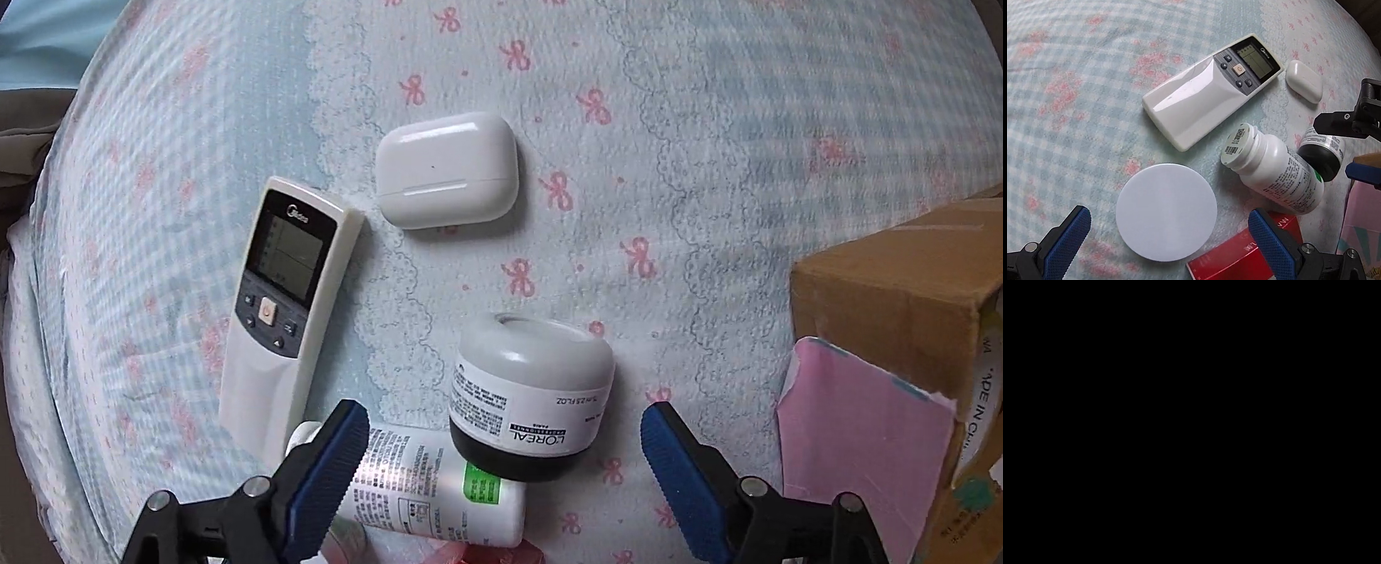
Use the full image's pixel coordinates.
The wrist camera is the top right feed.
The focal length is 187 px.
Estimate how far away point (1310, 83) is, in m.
0.171
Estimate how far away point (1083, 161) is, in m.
0.154
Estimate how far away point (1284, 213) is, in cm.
15.4
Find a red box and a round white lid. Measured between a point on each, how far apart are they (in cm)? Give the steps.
Red box: pixel (1243, 261), depth ≈ 12.6 cm
Round white lid: pixel (1166, 212), depth ≈ 11.9 cm
Gap across the image ≈ 7.9 cm
Depth gap = 12.6 − 11.9 = 0.7 cm
Straight-line distance = √(gap across the image² + depth gap²) = √(7.9² + 0.7²) = 7.9 cm
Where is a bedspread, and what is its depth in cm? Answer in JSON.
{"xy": [1033, 90], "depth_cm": 15.3}
